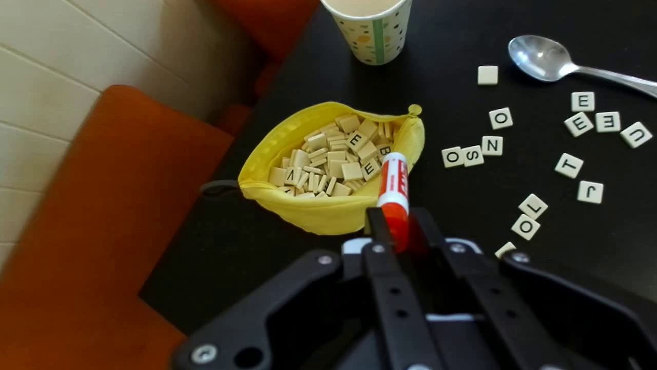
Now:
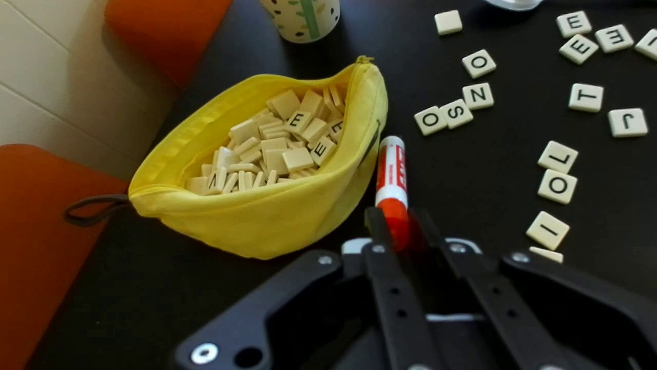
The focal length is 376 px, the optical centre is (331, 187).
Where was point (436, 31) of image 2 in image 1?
[476, 81]
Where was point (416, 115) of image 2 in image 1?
[442, 150]
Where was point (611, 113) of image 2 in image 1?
[581, 182]
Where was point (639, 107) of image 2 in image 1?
[602, 183]
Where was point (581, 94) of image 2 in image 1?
[565, 163]
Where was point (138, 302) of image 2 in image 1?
[229, 241]
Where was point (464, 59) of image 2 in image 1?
[490, 113]
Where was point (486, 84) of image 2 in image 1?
[501, 138]
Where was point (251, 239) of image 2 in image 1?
[314, 223]
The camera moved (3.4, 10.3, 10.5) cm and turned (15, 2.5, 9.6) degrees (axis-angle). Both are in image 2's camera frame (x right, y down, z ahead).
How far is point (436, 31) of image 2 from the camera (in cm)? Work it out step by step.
Same point in image 1: (476, 81)
Lens distortion: small
With the camera's turn undone = (476, 81) rotated by (-15, -2.5, -9.6) degrees = (441, 163)
Shift in y = 163 − 31 = 132 px
Pixels from centre = 163 − 187 = -24 px
Depth = (focal length × move down − pixels from centre × move ahead) ÷ shift = (376 × 10.3 − (-24) × 10.5) ÷ 132 = (3872.8 − (-252)) ÷ 132 = 4124.8 ÷ 132 = 31.2 cm
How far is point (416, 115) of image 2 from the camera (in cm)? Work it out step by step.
Same point in image 1: (442, 150)
Lens distortion: small
With the camera's turn undone = (442, 150) rotated by (-15, -2.5, -9.6) degrees = (425, 232)
Shift in y = 232 − 115 = 117 px
Pixels from centre = 232 − 187 = 45 px
Depth = (focal length × move down − pixels from centre × move ahead) ÷ shift = (376 × 10.3 − 45 × 10.5) ÷ 117 = (3872.8 − 472.5) ÷ 117 = 3400.3 ÷ 117 = 29.1 cm
